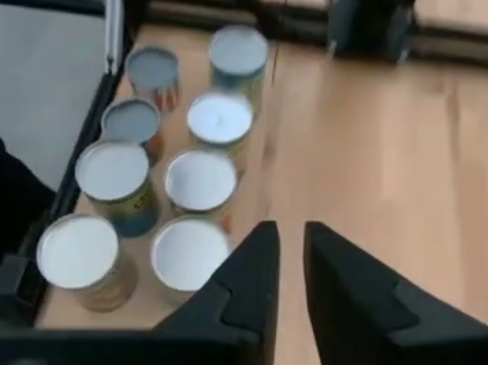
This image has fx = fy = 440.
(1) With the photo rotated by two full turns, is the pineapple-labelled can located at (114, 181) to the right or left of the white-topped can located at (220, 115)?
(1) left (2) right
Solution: 1
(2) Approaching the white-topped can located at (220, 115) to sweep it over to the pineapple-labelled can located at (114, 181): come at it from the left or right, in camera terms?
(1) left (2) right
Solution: 2
